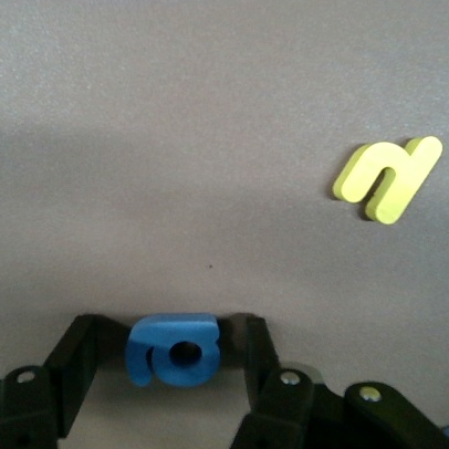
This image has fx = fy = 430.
Exceeds 1.7 centimeters in width: the blue rounded foam letter at (158, 338)? Write 1 for yes and 0 for no.
1

